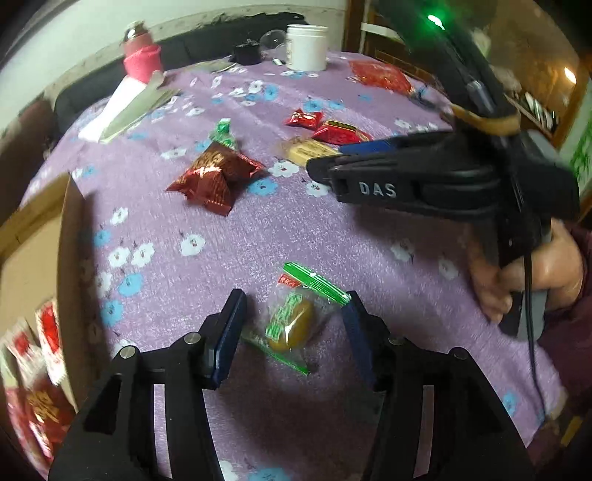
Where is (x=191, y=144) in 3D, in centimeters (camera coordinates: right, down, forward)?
(-10.9, -10.5, 21.1)

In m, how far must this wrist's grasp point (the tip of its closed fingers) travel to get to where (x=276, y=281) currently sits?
0.01

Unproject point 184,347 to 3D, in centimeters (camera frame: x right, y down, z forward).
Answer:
(-4.0, 3.9, 7.1)

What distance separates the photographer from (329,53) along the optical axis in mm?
468

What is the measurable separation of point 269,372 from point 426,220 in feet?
0.53

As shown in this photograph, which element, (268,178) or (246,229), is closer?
(246,229)

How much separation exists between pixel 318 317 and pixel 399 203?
2.97 inches

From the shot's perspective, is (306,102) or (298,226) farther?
(306,102)

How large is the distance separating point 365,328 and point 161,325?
0.11 meters

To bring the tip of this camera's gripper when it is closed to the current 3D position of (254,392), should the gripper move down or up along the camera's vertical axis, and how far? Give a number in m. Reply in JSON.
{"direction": "down", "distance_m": 0.043}

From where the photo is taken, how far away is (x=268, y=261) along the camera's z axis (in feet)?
0.47

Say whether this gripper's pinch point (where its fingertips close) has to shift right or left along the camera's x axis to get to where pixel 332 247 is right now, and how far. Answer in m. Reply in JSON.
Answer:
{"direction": "right", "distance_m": 0.026}

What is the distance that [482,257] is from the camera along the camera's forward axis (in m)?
0.10

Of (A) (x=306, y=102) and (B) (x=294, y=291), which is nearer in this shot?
(B) (x=294, y=291)

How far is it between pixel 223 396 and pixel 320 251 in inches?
4.19

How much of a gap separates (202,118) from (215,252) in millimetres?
200

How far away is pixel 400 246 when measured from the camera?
0.495 feet

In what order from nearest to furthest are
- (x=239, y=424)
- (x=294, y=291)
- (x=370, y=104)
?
(x=239, y=424), (x=294, y=291), (x=370, y=104)

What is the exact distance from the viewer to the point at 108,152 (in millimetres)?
214

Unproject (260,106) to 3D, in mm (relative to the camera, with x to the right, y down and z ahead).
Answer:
(-43, -176, 256)

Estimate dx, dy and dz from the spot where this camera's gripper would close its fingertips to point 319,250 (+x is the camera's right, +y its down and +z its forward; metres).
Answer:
(0.017, -0.029, 0.017)

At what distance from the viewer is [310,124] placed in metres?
0.22

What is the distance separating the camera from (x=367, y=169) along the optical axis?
0.293ft

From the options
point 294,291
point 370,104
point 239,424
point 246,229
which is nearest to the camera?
point 239,424

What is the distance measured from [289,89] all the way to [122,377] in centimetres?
33.1

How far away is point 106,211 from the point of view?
16.0 centimetres

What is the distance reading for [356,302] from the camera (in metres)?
0.10
